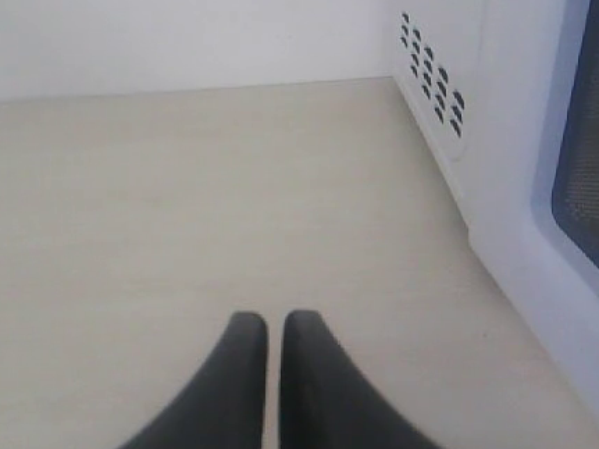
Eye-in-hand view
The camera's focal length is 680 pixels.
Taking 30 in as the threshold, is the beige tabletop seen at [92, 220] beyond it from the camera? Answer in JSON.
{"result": false}
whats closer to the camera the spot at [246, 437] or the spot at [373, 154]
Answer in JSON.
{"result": "spot at [246, 437]"}
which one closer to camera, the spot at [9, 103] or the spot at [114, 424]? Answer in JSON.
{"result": "spot at [114, 424]"}
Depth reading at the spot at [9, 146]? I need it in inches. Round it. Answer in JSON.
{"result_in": 23}
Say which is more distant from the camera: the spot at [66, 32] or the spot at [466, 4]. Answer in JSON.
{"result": "spot at [66, 32]"}
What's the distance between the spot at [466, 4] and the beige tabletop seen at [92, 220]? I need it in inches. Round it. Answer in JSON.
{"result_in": 11}
